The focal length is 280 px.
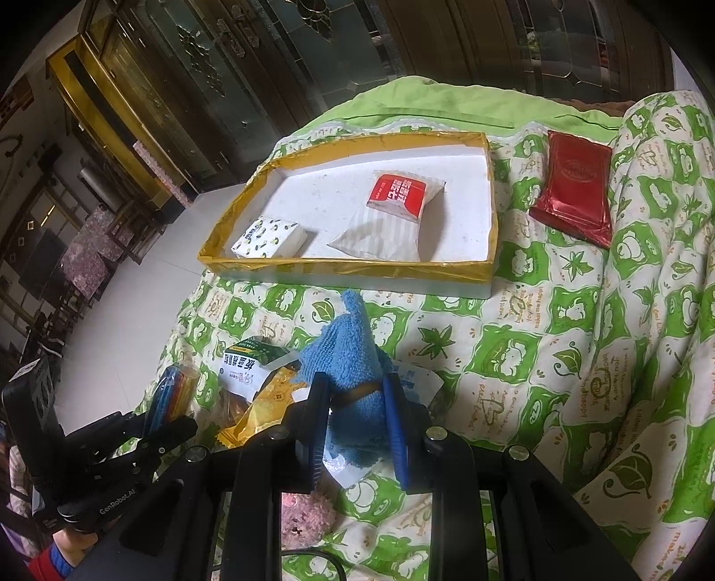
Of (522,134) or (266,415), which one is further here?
(522,134)

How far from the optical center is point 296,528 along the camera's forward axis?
0.410ft

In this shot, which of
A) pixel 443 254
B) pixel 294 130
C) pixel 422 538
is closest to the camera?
pixel 422 538

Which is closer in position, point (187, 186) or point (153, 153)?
point (153, 153)

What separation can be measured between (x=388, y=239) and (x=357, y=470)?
5.94 inches

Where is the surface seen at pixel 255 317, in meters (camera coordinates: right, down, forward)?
(-0.092, 0.009, 0.249)

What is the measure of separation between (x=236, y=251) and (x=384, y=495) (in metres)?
0.269

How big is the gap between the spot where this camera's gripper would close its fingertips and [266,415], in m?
0.066

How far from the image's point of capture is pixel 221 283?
29.9 cm

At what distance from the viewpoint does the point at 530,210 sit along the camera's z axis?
19.0 centimetres

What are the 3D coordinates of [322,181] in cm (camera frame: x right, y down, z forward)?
(-3.9, -16.4, 32.7)

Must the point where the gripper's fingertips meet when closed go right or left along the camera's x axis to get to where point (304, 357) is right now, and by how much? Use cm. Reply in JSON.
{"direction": "left", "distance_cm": 2.5}

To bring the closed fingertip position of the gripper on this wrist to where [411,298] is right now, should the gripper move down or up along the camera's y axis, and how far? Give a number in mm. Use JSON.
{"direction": "up", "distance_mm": 44}

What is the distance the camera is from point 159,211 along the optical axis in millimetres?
2041

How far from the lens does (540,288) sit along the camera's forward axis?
0.534 feet

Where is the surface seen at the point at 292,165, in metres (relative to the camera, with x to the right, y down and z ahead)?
(-0.086, -0.203, 0.345)

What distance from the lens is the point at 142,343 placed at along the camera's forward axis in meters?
1.298

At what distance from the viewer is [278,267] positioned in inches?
8.53

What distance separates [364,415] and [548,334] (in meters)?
0.133

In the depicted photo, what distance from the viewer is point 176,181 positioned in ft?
6.617

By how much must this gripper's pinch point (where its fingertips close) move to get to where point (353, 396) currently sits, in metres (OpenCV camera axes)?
(-0.001, 0.001, -0.017)

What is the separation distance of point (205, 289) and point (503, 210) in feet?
1.111

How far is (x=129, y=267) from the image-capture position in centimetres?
213.7

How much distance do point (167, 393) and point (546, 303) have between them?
0.283 m

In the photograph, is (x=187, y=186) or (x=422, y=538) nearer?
(x=422, y=538)

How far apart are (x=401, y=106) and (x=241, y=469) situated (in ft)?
1.447

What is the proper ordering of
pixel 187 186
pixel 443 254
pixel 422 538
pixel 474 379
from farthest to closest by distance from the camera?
pixel 187 186
pixel 443 254
pixel 474 379
pixel 422 538
